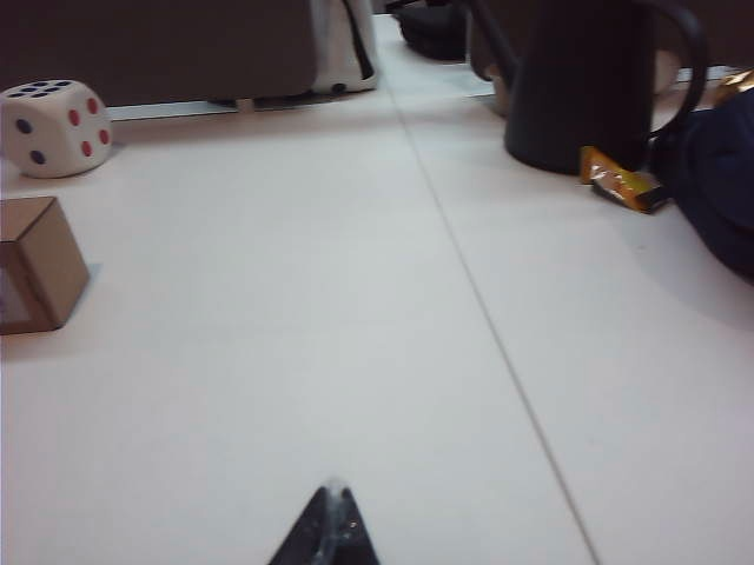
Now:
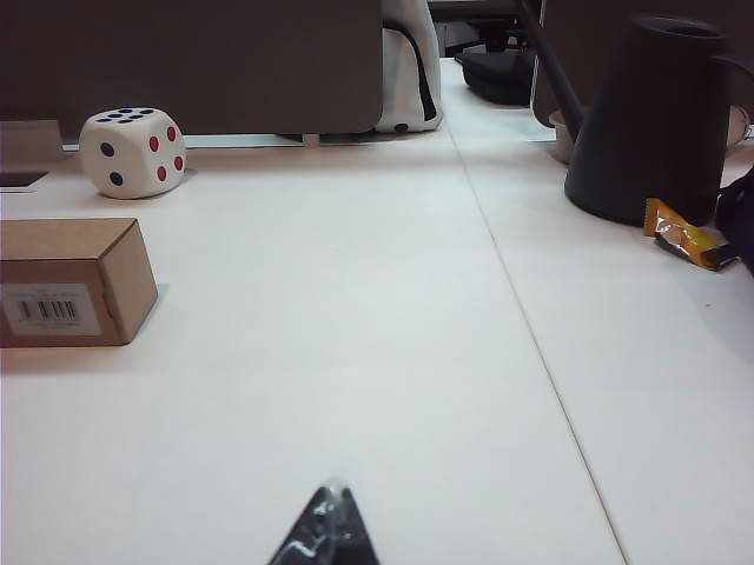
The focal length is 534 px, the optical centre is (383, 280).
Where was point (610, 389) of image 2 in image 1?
[551, 333]
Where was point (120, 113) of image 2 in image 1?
[34, 87]
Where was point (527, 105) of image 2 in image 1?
[464, 59]
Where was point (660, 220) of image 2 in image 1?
[595, 167]
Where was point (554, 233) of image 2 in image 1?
[495, 187]
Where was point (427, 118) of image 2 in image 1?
[364, 77]
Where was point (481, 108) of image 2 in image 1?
[419, 65]
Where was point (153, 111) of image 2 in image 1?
[71, 82]
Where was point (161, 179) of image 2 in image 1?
[87, 155]
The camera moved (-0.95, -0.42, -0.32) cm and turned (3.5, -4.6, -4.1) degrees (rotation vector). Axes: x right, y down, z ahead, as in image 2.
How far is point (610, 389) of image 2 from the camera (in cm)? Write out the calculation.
Same point in image 1: (551, 333)
Lens distortion: small
Without the rotation = (551, 333) rotated by (-3.5, 4.6, 4.1) degrees = (596, 382)
Disparity in x = 596 - 610 = -14 px
Pixels from centre = 596 - 383 = 213 px
Depth = (focal length * move right - pixels from centre * move ahead) / disparity = (534 * (-0.95) - 213 * (-0.32)) / (-14) = (-507.3 - (-68.16)) / (-14) = -439.14 / (-14) = 31.4 cm
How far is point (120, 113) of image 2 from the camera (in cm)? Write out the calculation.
Same point in image 1: (34, 87)
Lens distortion: small
Without the rotation = (34, 87) rotated by (-3.5, 4.6, 4.1) degrees = (111, 110)
Disparity in x = 111 - 120 = -9 px, too small to triangulate
Depth ≈ 60.4 cm
